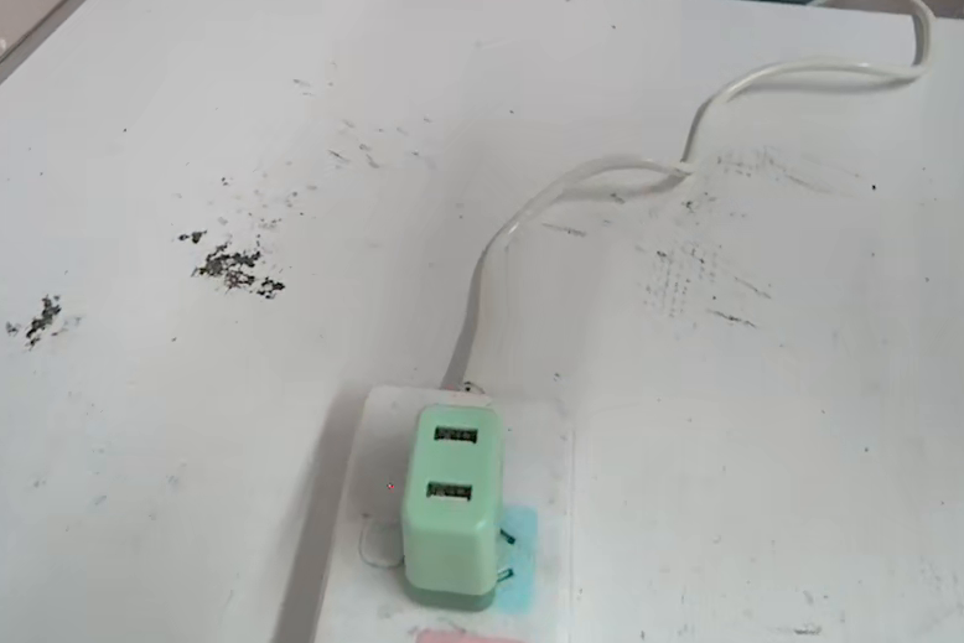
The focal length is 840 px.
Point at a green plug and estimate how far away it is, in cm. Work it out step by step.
Location: (457, 439)
Edge pixels: (403, 505), (500, 507)
Size in pixels = √((500 − 403)² + (507 − 505)²) = 97 px
Actual size ≈ 2.6 cm
Depth = focal length × actual size ÷ size in pixels = 840 × 2.6 ÷ 97 = 22.5 cm
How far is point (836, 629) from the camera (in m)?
0.275
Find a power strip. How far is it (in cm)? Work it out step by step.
Location: (367, 629)
Edge pixels: (334, 529), (571, 574)
Size in pixels = √((571 − 334)² + (574 − 529)²) = 241 px
Actual size ≈ 7.8 cm
Depth = focal length × actual size ÷ size in pixels = 840 × 7.8 ÷ 241 = 27.2 cm
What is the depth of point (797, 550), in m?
0.293
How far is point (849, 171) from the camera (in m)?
0.415
